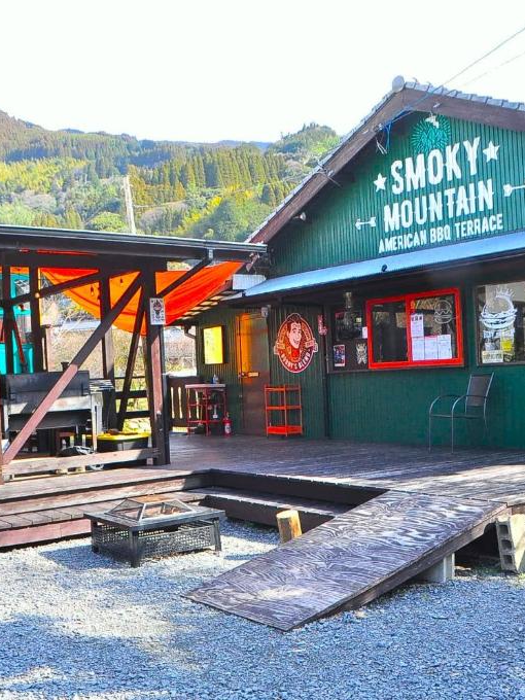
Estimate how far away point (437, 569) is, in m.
4.977
